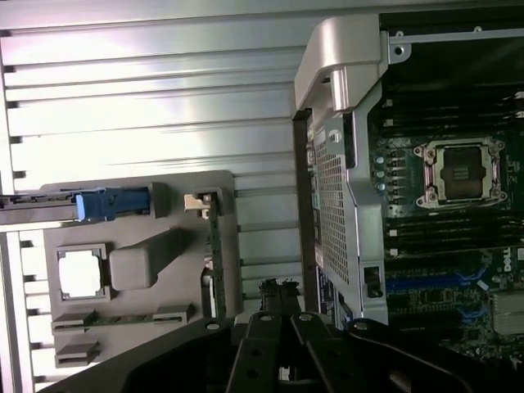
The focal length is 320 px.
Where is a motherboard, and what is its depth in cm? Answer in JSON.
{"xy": [446, 149], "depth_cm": 34.7}
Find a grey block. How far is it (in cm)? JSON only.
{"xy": [137, 264], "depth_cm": 22.3}
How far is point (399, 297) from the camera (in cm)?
35.4
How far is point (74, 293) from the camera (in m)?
0.347
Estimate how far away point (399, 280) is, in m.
0.352
